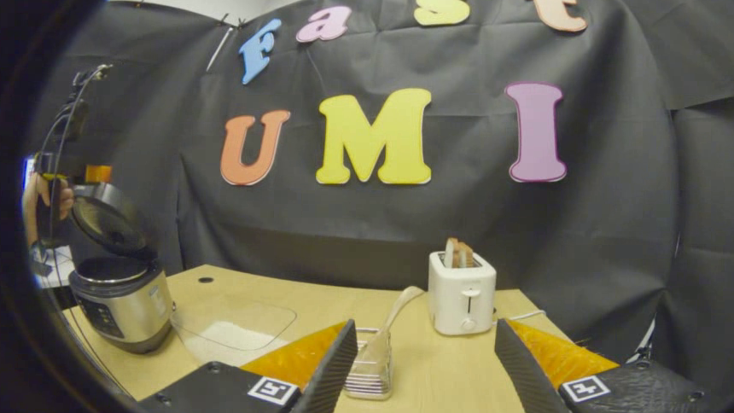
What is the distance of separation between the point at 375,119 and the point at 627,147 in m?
0.73

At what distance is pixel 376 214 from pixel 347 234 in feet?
0.36

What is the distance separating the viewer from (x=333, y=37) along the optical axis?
2.865 ft

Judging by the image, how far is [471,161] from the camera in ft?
2.24

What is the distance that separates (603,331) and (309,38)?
5.077 ft

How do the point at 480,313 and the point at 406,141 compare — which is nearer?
the point at 480,313

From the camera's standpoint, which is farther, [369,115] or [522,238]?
[369,115]

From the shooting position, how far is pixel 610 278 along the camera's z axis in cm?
52.1

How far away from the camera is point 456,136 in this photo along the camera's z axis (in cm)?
70.3

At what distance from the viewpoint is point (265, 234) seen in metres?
0.92

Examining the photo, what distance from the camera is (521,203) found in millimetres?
647

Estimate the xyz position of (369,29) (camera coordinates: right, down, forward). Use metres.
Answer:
(-0.026, -0.718, 0.823)

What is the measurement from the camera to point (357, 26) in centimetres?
84.3

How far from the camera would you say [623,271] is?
499 millimetres

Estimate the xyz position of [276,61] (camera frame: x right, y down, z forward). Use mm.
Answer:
(-407, -675, 984)

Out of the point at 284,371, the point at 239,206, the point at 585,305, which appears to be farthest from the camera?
the point at 239,206

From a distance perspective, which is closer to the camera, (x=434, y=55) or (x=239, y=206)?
(x=434, y=55)

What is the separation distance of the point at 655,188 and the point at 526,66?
20.93 inches

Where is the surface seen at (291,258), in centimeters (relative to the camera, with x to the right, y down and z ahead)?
(-25.2, 18.8, 88.6)

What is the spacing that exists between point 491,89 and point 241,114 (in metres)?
0.92

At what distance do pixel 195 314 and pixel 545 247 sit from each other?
94.7 centimetres

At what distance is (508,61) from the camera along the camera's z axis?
2.084ft

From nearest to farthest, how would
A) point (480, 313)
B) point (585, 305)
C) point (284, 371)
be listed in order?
point (284, 371)
point (480, 313)
point (585, 305)
